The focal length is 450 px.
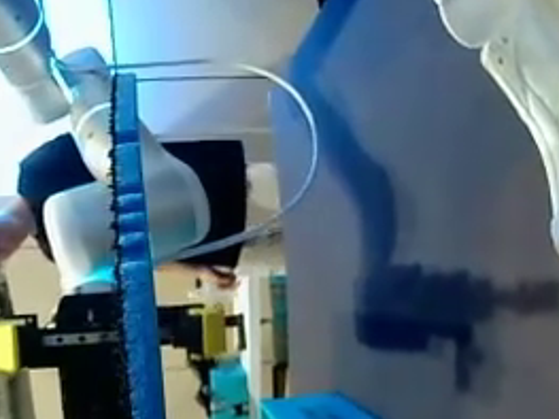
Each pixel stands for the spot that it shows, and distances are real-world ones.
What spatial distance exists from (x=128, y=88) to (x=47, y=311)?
2388 millimetres

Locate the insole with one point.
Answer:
(134,396)

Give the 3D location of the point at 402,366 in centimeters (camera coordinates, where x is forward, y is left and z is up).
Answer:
(52.8, -16.3, -18.7)

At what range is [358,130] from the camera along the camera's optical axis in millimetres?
652

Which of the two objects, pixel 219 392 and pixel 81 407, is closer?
pixel 81 407

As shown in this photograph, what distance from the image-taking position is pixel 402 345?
53.2cm

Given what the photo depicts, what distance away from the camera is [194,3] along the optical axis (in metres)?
2.19

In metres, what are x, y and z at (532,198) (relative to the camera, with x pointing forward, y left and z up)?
(0.327, -0.210, 0.016)

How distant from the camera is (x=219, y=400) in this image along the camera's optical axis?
5.730 ft

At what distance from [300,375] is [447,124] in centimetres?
67.7

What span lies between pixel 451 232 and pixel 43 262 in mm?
2134

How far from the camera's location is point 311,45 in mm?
799

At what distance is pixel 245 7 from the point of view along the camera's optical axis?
226.4cm

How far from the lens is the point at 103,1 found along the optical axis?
4.727 feet

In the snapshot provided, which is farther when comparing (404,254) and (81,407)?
(404,254)

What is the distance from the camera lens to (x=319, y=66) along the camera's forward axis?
769 mm

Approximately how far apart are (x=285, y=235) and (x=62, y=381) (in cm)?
79.7

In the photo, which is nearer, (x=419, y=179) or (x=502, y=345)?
(x=502, y=345)
